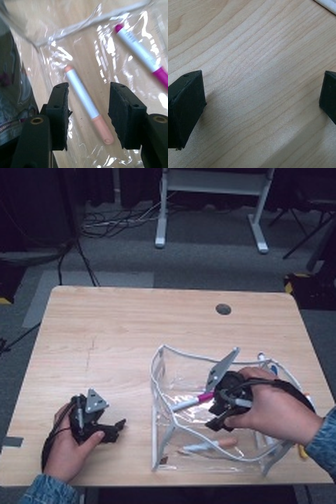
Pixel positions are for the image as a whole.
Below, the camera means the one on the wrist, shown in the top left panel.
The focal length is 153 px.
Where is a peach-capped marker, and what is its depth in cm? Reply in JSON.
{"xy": [87, 103], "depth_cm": 23.2}
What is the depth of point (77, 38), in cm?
24.7
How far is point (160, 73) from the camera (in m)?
0.222
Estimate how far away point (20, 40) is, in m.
0.256
